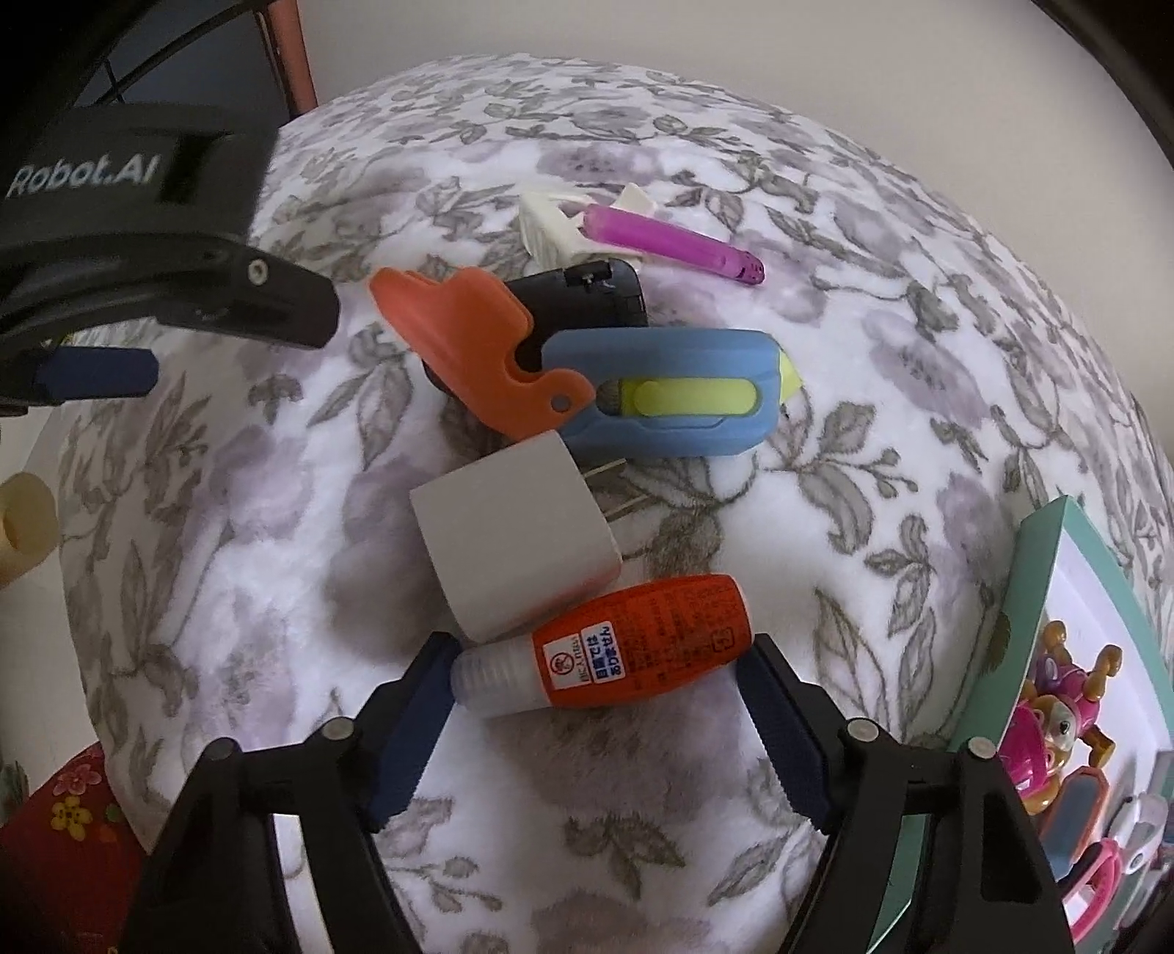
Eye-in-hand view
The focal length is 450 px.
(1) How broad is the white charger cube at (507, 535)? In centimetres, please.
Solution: I'd estimate 4.2 cm.
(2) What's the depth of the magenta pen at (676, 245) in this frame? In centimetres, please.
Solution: The magenta pen at (676, 245) sits about 14.7 cm away.
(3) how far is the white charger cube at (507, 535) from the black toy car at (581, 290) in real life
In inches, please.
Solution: ~3.1 in
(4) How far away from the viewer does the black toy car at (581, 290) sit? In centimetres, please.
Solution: I'd say 12.6 cm.
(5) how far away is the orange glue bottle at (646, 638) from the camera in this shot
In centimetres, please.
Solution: Estimated at 10.2 cm.
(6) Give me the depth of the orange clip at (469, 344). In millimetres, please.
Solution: 111 mm from the camera.
